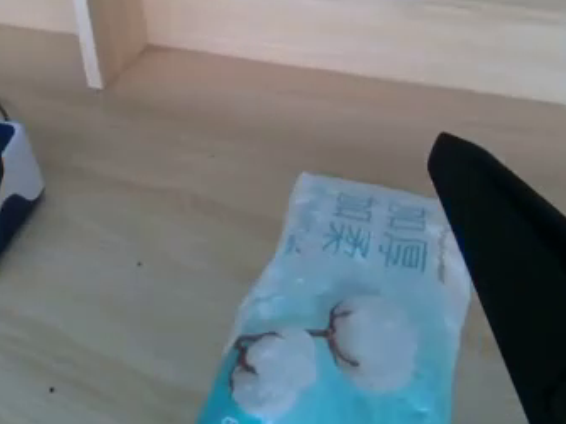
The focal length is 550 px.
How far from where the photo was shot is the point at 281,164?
1.388 ft

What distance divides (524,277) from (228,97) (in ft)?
1.345

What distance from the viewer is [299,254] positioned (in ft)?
1.017

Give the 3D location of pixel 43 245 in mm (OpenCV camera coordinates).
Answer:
(-166, 25, 364)

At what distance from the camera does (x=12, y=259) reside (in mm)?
358

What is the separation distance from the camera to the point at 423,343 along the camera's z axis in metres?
0.273

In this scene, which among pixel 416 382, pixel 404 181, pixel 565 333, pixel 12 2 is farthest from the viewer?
pixel 12 2

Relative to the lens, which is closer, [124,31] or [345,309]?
[345,309]

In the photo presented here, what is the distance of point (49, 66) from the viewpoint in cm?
53.3

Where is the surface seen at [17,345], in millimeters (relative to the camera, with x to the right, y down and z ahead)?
(-159, 82, 316)

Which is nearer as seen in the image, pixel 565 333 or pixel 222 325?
pixel 565 333

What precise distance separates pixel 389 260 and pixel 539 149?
0.200m

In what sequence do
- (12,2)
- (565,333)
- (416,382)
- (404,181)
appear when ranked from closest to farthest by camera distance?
1. (565,333)
2. (416,382)
3. (404,181)
4. (12,2)

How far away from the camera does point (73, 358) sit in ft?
1.022

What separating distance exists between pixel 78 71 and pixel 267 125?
213 mm

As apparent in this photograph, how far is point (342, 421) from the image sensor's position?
0.247 metres

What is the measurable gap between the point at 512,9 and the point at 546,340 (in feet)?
1.298

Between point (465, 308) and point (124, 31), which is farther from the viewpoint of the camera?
point (124, 31)

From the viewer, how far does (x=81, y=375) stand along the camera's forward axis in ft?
1.001

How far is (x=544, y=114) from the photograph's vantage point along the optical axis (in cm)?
46.7

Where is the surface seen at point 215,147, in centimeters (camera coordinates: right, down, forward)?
(-5.4, -5.0, 43.6)

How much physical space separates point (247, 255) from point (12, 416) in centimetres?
16.7
